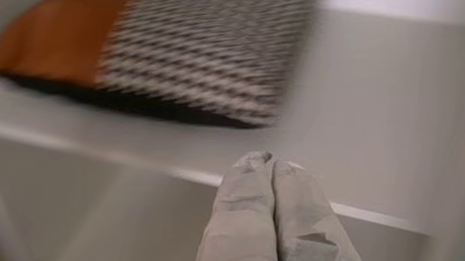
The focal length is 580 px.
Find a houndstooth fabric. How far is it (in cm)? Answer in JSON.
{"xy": [208, 35], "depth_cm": 74.6}
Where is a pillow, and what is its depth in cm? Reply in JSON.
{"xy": [168, 32], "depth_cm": 74.8}
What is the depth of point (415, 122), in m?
0.771
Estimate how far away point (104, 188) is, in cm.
124.9
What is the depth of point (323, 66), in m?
0.869
